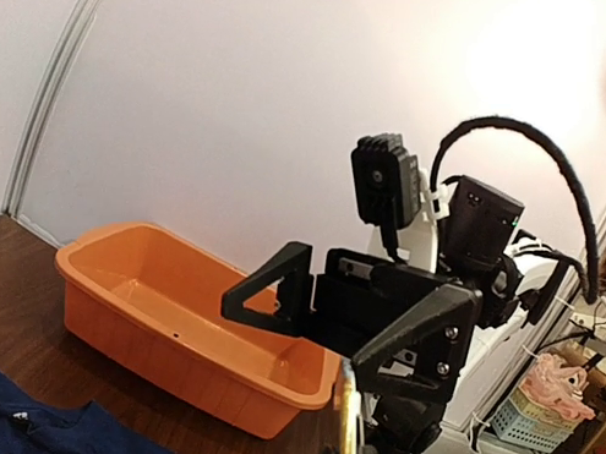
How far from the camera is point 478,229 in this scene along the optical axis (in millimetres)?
283

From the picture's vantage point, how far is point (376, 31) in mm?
613

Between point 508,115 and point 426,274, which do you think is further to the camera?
point 508,115

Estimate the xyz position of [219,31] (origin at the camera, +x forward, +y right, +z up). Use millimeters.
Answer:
(632, -144, 327)

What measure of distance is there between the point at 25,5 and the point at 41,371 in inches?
21.03

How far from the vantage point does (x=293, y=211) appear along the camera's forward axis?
681 millimetres

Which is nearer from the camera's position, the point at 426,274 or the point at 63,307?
the point at 426,274

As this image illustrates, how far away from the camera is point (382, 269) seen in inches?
9.68

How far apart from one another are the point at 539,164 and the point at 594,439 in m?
2.771

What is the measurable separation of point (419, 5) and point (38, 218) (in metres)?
0.804

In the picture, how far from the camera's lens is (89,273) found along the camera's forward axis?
52.3 centimetres

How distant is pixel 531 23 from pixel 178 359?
0.749m

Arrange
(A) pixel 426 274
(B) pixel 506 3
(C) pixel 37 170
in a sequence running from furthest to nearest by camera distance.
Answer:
(C) pixel 37 170 > (B) pixel 506 3 > (A) pixel 426 274

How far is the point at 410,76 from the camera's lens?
0.623 m

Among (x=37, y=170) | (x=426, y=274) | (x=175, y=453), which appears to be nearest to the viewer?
(x=426, y=274)

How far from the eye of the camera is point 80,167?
0.691 meters

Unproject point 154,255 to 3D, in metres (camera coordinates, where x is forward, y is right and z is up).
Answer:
(0.678, -0.255, -0.046)

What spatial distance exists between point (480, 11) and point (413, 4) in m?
0.117

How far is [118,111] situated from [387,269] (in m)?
0.616

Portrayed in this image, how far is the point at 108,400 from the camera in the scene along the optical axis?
41.0 centimetres

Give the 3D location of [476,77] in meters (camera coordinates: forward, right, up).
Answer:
(0.612, 0.283, 0.252)

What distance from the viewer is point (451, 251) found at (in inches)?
11.59
